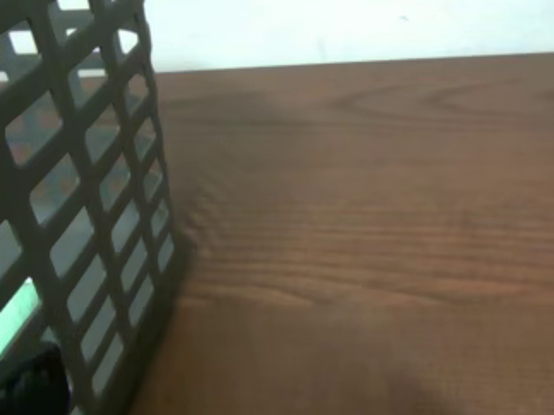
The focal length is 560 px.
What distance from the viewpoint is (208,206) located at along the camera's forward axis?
40.9 cm

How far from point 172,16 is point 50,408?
554 millimetres

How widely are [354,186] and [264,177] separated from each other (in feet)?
0.232

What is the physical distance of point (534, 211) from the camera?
35.6 cm

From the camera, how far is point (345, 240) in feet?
1.179

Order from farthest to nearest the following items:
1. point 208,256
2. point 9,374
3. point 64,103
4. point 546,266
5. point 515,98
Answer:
point 515,98
point 208,256
point 546,266
point 64,103
point 9,374

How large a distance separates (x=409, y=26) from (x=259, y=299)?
0.364 metres

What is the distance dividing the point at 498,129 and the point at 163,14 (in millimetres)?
368

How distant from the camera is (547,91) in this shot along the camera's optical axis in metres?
0.483

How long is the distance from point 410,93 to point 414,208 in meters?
0.177

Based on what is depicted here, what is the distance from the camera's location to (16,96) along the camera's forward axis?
0.158 meters

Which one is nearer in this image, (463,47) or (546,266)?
(546,266)

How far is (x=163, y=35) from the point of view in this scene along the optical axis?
0.610 meters

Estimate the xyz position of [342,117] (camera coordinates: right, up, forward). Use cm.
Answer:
(5.9, 8.1, 49.3)

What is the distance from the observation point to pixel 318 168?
0.430 meters

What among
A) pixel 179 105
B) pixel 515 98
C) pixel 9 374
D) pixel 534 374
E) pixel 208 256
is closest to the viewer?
pixel 9 374

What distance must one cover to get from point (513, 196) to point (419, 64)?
23.5cm

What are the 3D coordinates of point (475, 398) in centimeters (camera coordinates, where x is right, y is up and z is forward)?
(9.3, -8.9, 25.9)

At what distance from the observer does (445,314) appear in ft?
0.983

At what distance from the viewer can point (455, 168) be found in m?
0.407

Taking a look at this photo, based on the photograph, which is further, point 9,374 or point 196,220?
point 196,220

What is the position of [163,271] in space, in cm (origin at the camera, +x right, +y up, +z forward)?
(-6.1, -3.5, 31.2)

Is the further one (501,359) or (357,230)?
(357,230)
